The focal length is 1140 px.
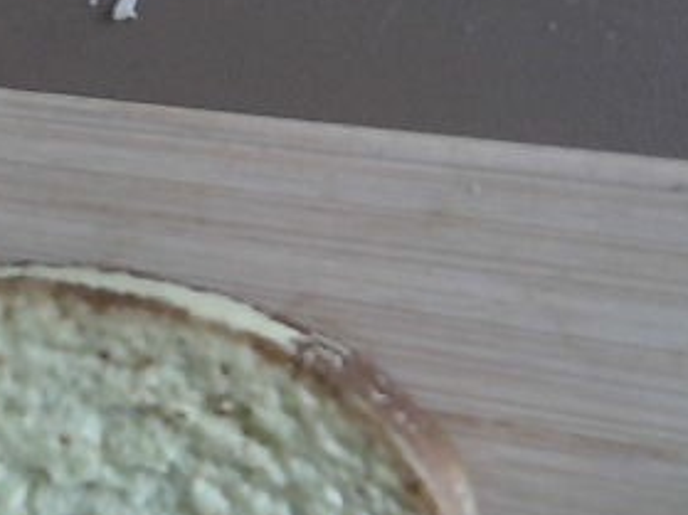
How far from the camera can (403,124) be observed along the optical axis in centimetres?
17.9

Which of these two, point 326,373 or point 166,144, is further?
point 166,144

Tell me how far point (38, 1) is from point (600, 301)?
102mm

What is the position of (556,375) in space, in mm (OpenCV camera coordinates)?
(29, 16, 160)

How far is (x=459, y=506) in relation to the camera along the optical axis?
0.149 m

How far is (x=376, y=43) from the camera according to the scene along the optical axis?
0.588 feet

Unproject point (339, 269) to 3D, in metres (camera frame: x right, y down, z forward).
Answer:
(-0.001, 0.002, 0.164)

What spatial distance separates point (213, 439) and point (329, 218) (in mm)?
37

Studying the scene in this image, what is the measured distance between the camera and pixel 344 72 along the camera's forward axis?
0.180 meters

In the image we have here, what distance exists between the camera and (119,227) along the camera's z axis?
16.8 centimetres

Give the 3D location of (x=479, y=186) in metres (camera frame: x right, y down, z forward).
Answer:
(0.019, -0.010, 0.161)

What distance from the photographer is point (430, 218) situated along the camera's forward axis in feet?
0.532

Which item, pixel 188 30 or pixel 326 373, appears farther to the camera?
pixel 188 30

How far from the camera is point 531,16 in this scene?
17.7 centimetres

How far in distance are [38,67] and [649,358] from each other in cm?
10.5

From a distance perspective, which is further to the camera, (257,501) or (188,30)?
(188,30)

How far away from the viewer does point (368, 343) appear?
0.538ft

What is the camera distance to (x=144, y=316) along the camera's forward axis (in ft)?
0.487

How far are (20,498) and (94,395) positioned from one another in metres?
0.018

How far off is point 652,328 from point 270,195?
55mm
